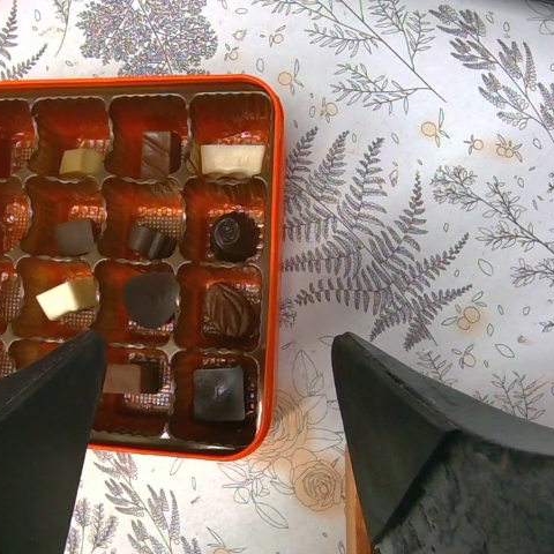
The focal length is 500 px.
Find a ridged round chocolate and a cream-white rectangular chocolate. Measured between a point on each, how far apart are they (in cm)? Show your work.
Ridged round chocolate: pixel (230, 312), depth ≈ 27.3 cm
Cream-white rectangular chocolate: pixel (66, 299), depth ≈ 26.6 cm
Difference across the image ≈ 8.8 cm
Depth difference = 27.3 - 26.6 = 0.7 cm
Straight-line distance = sqrt(difference across the image^2 + depth difference^2) = sqrt(8.8^2 + 0.7^2) = 8.8 cm
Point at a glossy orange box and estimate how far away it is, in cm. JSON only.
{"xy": [1, 196], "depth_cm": 29.3}
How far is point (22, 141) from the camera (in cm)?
30.0
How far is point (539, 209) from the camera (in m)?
0.269
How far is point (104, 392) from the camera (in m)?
0.254
